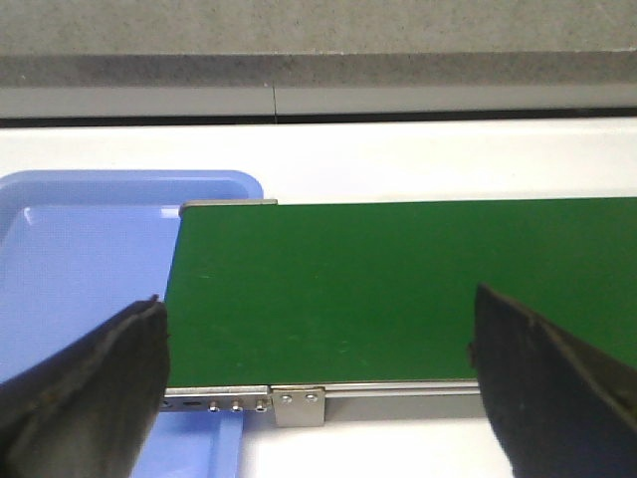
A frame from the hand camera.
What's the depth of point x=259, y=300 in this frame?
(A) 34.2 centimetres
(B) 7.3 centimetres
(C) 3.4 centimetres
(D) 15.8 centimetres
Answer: A
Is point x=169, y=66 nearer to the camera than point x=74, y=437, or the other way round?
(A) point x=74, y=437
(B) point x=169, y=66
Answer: A
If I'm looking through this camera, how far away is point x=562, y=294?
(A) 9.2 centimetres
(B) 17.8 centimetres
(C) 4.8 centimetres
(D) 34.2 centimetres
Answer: D
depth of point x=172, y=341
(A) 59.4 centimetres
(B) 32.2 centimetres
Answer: B
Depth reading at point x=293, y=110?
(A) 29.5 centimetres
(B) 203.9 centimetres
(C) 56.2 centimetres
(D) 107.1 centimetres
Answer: C
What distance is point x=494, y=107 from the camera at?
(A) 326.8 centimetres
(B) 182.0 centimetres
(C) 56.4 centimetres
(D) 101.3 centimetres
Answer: C
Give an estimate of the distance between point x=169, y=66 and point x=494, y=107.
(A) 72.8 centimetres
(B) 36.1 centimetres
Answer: B
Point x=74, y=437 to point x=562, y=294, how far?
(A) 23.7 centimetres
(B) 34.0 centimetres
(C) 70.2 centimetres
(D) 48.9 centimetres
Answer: B
